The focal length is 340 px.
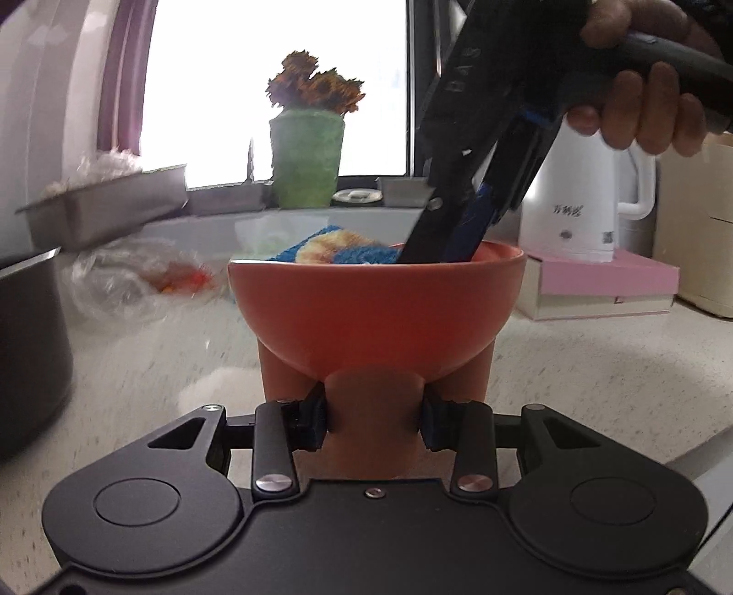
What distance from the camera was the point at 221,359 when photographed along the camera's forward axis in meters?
0.272

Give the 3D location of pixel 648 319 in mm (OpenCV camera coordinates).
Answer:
(377, 26, 361)

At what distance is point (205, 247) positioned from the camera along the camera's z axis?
1.632ft

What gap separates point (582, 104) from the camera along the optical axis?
0.347 feet

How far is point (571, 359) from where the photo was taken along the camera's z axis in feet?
0.890

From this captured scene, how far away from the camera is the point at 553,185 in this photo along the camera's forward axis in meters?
0.369

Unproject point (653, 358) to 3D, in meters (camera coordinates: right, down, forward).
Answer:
(0.282, 0.060, 0.258)

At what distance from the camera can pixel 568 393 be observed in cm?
22.2

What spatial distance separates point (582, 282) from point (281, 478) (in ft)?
1.290

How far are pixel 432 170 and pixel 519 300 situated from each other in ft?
0.999

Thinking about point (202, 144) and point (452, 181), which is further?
point (202, 144)

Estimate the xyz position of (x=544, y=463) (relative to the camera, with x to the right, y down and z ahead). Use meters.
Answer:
(0.037, 0.036, 0.062)

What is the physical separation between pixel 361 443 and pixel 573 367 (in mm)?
229

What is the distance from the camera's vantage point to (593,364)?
0.857 ft

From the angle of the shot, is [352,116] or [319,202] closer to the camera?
[319,202]

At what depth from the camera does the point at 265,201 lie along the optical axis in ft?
1.751

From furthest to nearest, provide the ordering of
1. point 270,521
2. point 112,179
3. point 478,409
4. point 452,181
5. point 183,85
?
point 183,85 → point 112,179 → point 452,181 → point 478,409 → point 270,521

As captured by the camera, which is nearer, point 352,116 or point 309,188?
point 309,188

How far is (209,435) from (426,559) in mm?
61

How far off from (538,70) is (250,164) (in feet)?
1.921

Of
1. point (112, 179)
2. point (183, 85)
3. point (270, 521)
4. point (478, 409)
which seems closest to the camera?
point (270, 521)

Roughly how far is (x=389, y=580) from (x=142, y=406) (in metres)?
0.233

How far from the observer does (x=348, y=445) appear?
11.6 centimetres
